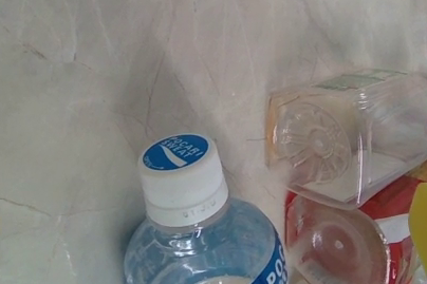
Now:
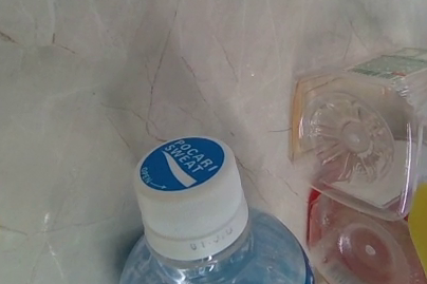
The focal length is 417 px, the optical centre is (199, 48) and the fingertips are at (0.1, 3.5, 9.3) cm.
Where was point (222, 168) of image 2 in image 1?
[207, 153]
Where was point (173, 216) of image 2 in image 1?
[169, 190]
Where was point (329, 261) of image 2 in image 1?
[306, 260]
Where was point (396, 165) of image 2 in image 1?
[352, 162]
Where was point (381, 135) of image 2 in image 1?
[338, 138]
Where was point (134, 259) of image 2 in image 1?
[135, 244]
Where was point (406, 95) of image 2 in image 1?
[359, 105]
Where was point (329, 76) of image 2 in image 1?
[297, 92]
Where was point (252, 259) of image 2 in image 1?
[231, 230]
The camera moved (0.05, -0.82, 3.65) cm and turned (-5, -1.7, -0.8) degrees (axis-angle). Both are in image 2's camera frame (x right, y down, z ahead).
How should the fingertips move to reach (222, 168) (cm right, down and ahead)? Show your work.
In image 1: (207, 153)
Lens distortion: small
With the camera's turn undone = (207, 153) rotated by (5, 1.7, 0.8) degrees = (218, 115)
Parallax in y = 115 - 168 = -53 px
Pixels from centre = 115 - 48 = 67 px
Depth = (focal length * move down - pixels from centre * move ahead) / parallax = (417 * (-0.82) - 67 * 3.65) / (-53) = (-341.94 - 244.55) / (-53) = -586.49 / (-53) = 11.1 cm
Right of the camera = (x - centre x) * depth / focal length = (222 - 199) * 11.1 / 417 = 0.6 cm
Down from the camera = (y - centre y) * depth / focal length = (168 - 48) * 11.1 / 417 = 3.2 cm
Offset = (right, down, depth) - fingertips = (0.6, 3.2, 11.1) - (0.1, 3.5, 9.3) = (0.5, -0.3, 1.8) cm
If I closed now, would that point be between the fingertips? no
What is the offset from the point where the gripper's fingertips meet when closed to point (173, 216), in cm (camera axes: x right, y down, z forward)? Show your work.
In image 1: (169, 190)
Lens distortion: small
With the camera's turn undone = (169, 190) rotated by (5, 1.7, 0.8) degrees = (180, 150)
Parallax in y = 150 - 216 = -66 px
Pixels from centre = 150 - 48 = 102 px
Depth = (focal length * move down - pixels from centre * move ahead) / parallax = (417 * (-0.82) - 102 * 3.65) / (-66) = (-341.94 - 372.3) / (-66) = -714.24 / (-66) = 10.8 cm
Right of the camera = (x - centre x) * depth / focal length = (173 - 199) * 10.8 / 417 = -0.7 cm
Down from the camera = (y - centre y) * depth / focal length = (216 - 48) * 10.8 / 417 = 4.4 cm
Offset = (right, down, depth) - fingertips = (-0.7, 4.4, 10.8) - (0.1, 3.5, 9.3) = (-0.8, 0.9, 1.5) cm
If I closed now, would that point be between the fingertips? maybe
